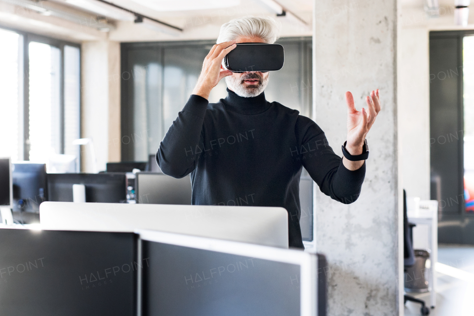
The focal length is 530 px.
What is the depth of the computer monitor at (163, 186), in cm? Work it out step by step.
Endpoints: (136, 187), (191, 188)
Actual size ≈ 34.7 cm
Size in the image = √((191 - 136)² + (188 - 187)²) = 55 px
Depth = focal length × actual size / size in the image = 530 × 34.7 / 55 = 334.4 cm
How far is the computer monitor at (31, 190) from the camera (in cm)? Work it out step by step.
Endpoints: (29, 161), (29, 212)
Actual size ≈ 38.8 cm
Size in the image = 212 - 161 = 51 px
Depth = focal length × actual size / size in the image = 530 × 38.8 / 51 = 403.2 cm
